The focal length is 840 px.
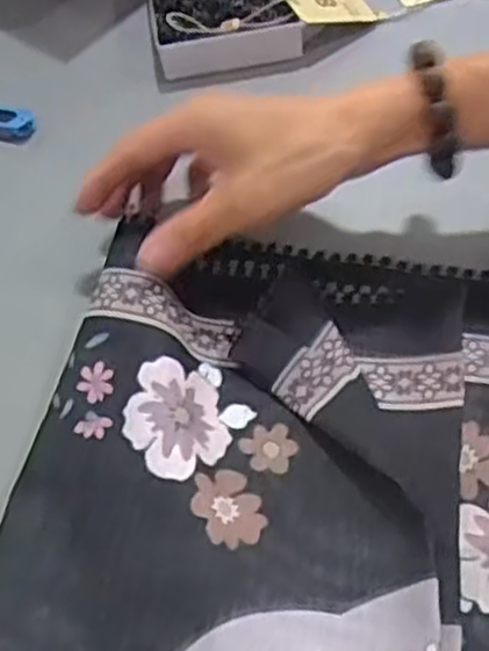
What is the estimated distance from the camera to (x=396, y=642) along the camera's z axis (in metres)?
0.35

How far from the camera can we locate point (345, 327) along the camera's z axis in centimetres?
43.7

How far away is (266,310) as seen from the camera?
0.43 meters

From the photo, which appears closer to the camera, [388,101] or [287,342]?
[388,101]

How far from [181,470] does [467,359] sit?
151 millimetres

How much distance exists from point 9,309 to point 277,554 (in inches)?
7.95

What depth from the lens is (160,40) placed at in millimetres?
562

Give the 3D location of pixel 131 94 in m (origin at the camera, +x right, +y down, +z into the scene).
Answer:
(-0.075, -0.153, 0.549)

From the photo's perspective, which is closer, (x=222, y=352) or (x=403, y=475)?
(x=403, y=475)

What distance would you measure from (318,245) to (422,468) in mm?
141

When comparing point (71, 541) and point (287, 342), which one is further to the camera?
point (287, 342)

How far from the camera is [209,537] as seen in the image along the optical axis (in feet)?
1.23

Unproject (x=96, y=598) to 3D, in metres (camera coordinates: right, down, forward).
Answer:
(-0.062, 0.114, 0.369)

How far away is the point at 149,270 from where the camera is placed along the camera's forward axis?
42.8cm

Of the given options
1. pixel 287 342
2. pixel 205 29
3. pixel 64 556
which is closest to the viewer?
pixel 64 556

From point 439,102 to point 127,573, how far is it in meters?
0.25

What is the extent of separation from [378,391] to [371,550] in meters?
0.08

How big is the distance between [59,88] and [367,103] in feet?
0.86

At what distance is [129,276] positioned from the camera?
1.412ft

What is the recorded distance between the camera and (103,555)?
1.235ft

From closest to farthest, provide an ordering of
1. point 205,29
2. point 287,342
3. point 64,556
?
point 64,556 < point 287,342 < point 205,29

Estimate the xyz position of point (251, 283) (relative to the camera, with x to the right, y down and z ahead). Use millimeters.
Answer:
(4, -23, 457)

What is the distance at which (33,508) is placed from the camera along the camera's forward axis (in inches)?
15.36
